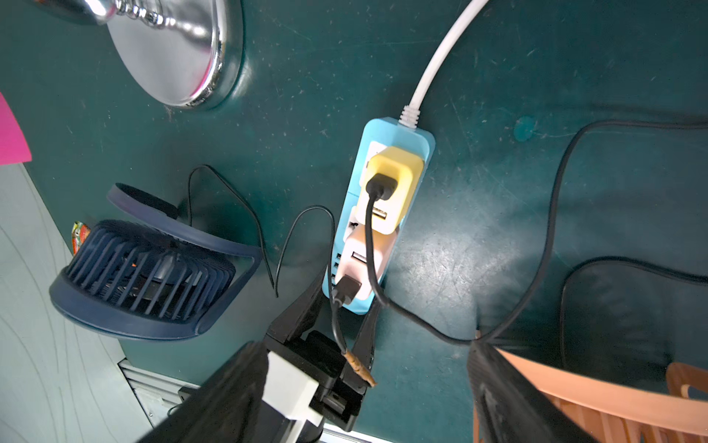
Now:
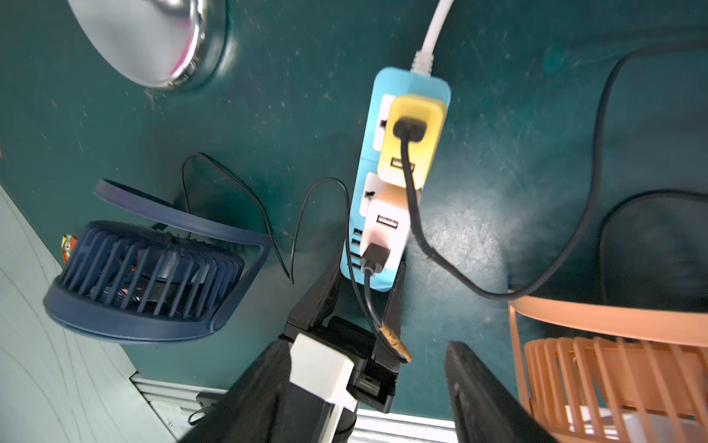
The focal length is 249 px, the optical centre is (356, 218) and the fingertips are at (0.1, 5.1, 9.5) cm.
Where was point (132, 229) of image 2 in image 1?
[137, 230]
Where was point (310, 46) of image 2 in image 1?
[312, 88]
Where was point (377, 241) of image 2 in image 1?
[350, 273]
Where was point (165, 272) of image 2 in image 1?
[161, 274]
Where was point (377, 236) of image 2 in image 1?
[350, 269]
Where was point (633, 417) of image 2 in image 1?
out of view
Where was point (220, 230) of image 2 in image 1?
[215, 242]
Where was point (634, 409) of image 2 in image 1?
out of view
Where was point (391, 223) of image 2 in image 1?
[364, 260]
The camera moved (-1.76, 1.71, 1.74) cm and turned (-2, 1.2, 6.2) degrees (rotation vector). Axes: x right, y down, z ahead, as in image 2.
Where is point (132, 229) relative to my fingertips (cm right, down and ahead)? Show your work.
In image 1: (137, 230)
Lens distortion: small
Corrected for the turn = (137, 230) rotated by (2, -1.2, -6.2) degrees = (130, 246)
Disparity in y = 246 − 229 = 17 px
Pixels from centre = 246 − 218 = 28 px
Depth = (focal length × move down − pixels from centre × move ahead) ÷ disparity = (249 × 1.71 − 28 × 1.74) ÷ 17 = (425.79 − 48.72) ÷ 17 = 377.07 ÷ 17 = 22.2 cm
Right of the camera ≈ -20.1 cm
Down from the camera ≈ 0.9 cm
Offset = (right, down, depth) − fingertips = (-20.1, 0.9, 22.2) − (0.1, 5.1, 9.5) = (-20.2, -4.2, 12.7) cm
Would the fingertips close on that exact spot? no
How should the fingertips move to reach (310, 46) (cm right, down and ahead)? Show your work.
In image 1: (312, 88)
Lens distortion: small
Corrected for the turn = (312, 88) rotated by (2, -1.2, -6.2) degrees = (291, 82)
Disparity in y = 82 − 46 = 36 px
Pixels from centre = 82 − 218 = -136 px
Depth = (focal length × move down − pixels from centre × move ahead) ÷ disparity = (249 × 1.71 − (-136) × 1.74) ÷ 36 = (425.79 − (-236.64)) ÷ 36 = 662.43 ÷ 36 = 18.4 cm
Right of the camera ≈ -3.5 cm
Down from the camera ≈ -11.9 cm
Offset = (right, down, depth) − fingertips = (-3.5, -11.9, 18.4) − (0.1, 5.1, 9.5) = (-3.6, -17.0, 8.9) cm
Would the fingertips close on that exact spot? no
